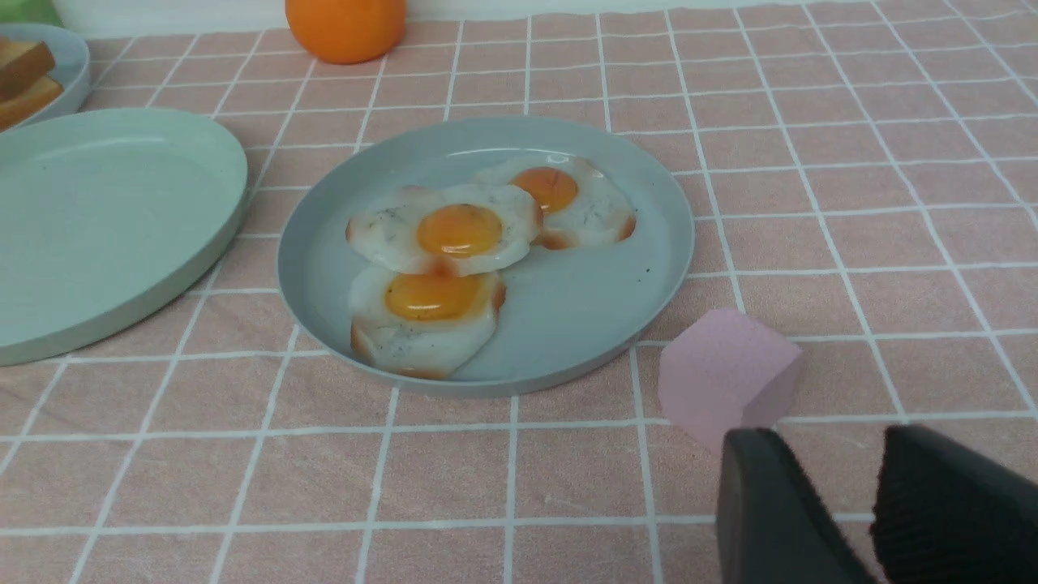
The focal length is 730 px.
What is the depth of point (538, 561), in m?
0.232
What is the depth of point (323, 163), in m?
0.401
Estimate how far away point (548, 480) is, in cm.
25.3
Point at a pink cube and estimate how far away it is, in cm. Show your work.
Location: (730, 363)
Endpoints: (686, 432), (766, 326)
Size in the image = √((766 - 686)² + (432 - 326)²) = 133 px
Physical size ≈ 4.6 cm
Distance = focal length × physical size / size in the image = 730 × 4.6 / 133 = 25.2 cm
